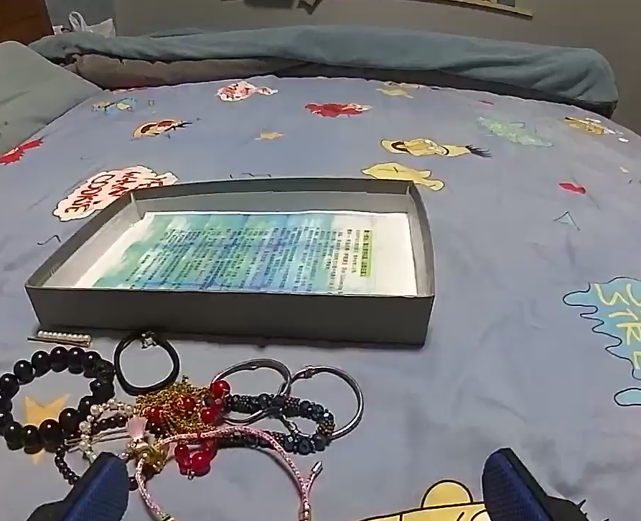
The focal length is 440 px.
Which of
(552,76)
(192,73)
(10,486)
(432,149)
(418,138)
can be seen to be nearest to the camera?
(10,486)

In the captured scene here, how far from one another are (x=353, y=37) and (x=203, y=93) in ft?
1.53

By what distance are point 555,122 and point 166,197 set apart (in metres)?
0.81

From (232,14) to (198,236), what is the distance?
7.218 ft

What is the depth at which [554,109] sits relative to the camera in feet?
3.19

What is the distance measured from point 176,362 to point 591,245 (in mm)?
387

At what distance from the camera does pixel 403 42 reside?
1.15 m

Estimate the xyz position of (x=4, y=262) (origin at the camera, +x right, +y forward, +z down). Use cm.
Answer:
(-33.7, 38.8, -1.2)

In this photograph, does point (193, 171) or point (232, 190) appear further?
point (193, 171)

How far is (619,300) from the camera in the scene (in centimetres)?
30.1

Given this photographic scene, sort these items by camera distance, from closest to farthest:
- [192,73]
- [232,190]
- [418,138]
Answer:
1. [232,190]
2. [418,138]
3. [192,73]

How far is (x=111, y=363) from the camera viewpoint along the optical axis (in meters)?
0.25

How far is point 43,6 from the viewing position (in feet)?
4.64

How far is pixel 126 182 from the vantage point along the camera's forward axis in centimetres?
54.1

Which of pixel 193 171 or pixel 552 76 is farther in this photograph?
pixel 552 76

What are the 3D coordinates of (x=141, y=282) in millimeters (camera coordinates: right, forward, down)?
(-145, 340, 15)

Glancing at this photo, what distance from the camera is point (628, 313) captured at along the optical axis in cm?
28.8

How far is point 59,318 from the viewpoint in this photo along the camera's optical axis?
28.9 cm

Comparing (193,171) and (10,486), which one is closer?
(10,486)

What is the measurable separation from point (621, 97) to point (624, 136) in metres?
1.70

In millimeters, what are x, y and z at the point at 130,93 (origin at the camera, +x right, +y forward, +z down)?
(-493, 1050, -464)

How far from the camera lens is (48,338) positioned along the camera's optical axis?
0.28m

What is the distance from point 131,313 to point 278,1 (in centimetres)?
229.9
